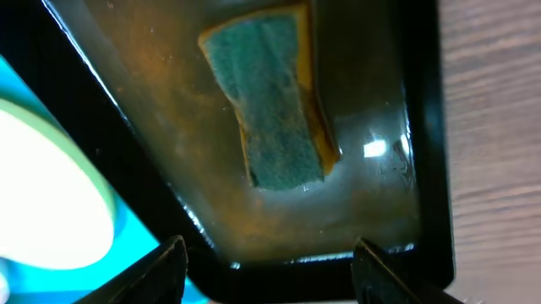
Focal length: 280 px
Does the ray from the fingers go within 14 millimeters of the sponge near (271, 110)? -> no
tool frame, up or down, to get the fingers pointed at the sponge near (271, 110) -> Up.
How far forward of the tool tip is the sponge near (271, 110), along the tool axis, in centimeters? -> 7.1 centimeters.
